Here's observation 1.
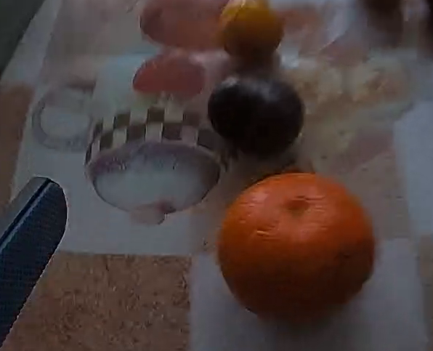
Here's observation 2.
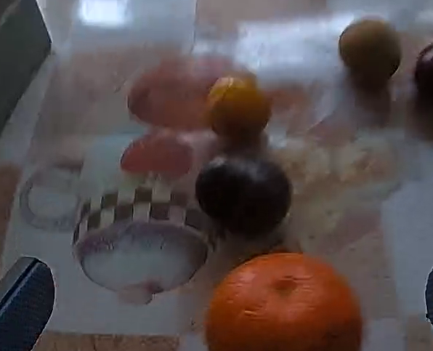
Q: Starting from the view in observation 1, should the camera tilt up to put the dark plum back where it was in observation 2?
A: yes
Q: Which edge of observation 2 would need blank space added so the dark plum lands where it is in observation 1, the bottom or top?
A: bottom
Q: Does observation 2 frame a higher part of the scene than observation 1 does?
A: yes
